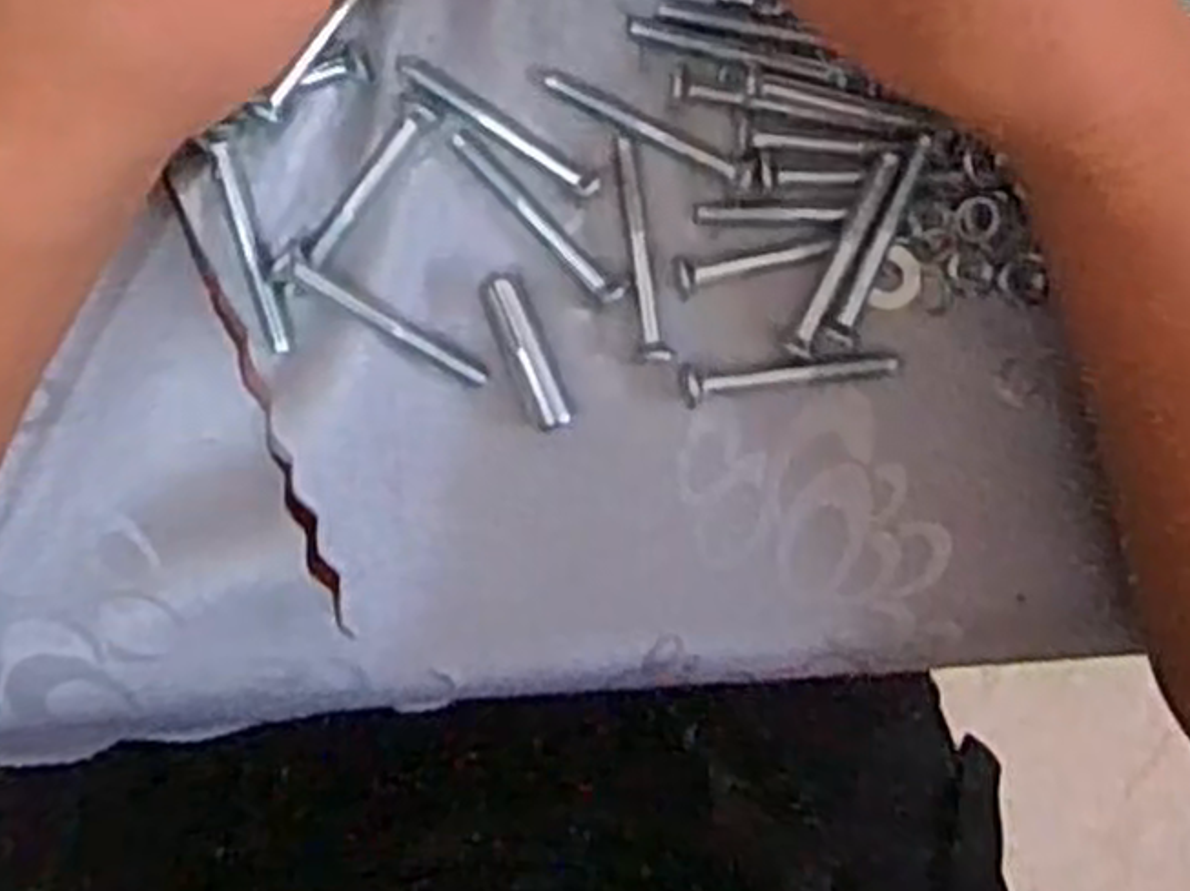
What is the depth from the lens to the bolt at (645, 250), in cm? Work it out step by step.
Edge pixels: (619, 134), (656, 362)
Real size across the line of sight ≈ 5.7 cm
Size in pixels = sqrt((656 - 619)^2 + (362 - 134)^2) = 231 px
Focal length ≈ 1400 px
Depth = focal length * real size / size in pixels = 1400 * 5.7 / 231 = 34.5 cm
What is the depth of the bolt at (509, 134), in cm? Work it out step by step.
Edge pixels: (398, 62), (592, 192)
Real size across the line of sight ≈ 5.7 cm
Size in pixels = sqrt((592 - 398)^2 + (192 - 62)^2) = 234 px
Depth = focal length * real size / size in pixels = 1400 * 5.7 / 234 = 34.1 cm
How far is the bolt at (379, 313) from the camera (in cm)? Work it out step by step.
Edge pixels: (279, 256), (486, 384)
Real size across the line of sight ≈ 5.8 cm
Size in pixels = sqrt((486 - 279)^2 + (384 - 256)^2) = 243 px
Depth = focal length * real size / size in pixels = 1400 * 5.8 / 243 = 33.4 cm
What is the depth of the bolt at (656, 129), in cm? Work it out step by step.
Edge pixels: (536, 71), (748, 181)
Real size across the line of sight ≈ 5.9 cm
Size in pixels = sqrt((748 - 536)^2 + (181 - 71)^2) = 239 px
Depth = focal length * real size / size in pixels = 1400 * 5.9 / 239 = 34.6 cm
